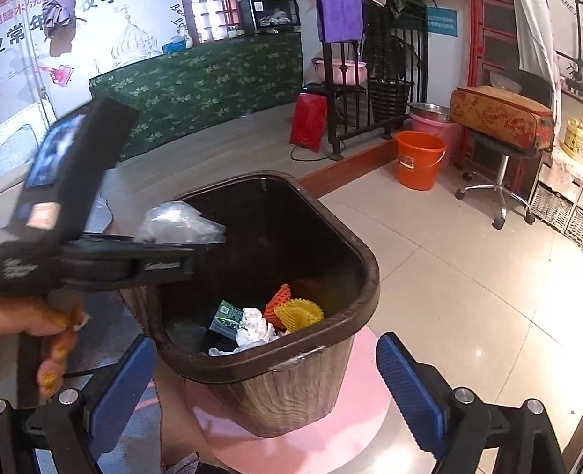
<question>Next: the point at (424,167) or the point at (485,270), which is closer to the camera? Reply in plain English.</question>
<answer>That's the point at (485,270).</answer>
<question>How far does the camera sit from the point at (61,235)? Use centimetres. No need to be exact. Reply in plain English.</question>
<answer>11 cm, roughly.</answer>
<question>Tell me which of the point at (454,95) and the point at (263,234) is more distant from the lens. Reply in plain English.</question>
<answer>The point at (454,95) is deeper.</answer>
